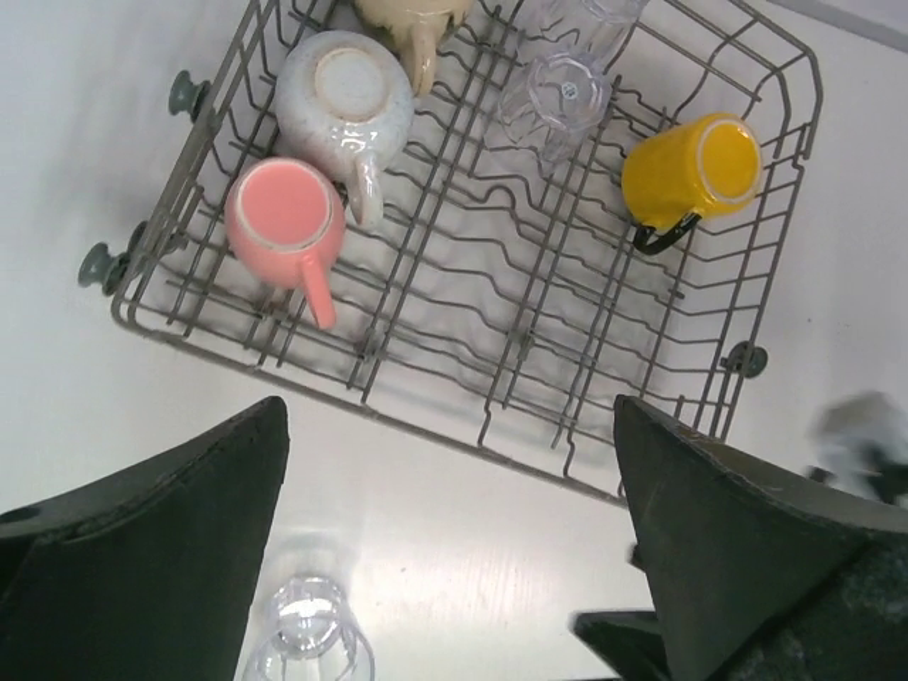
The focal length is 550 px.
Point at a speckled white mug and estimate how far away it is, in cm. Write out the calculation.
Location: (345, 98)
Edge pixels: (292, 51), (392, 157)
Apparent span = sqrt((392 - 292)^2 + (157 - 51)^2) = 146 px
Physical span: about 9.3 cm
Depth = focal length * physical span / apparent span = 550 * 9.3 / 146 = 35.0 cm
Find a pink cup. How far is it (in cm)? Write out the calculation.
Location: (285, 212)
Edge pixels: (262, 280), (336, 190)
Apparent span = sqrt((336 - 262)^2 + (280 - 190)^2) = 117 px
Physical span: about 7.5 cm
Depth = focal length * physical span / apparent span = 550 * 7.5 / 117 = 35.3 cm
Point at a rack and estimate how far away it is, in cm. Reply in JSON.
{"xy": [502, 308], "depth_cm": 48.8}
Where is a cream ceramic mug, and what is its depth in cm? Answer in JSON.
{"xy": [414, 27], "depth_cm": 39.7}
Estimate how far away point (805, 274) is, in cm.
59.2
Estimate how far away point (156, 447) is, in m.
0.41
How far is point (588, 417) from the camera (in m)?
0.51
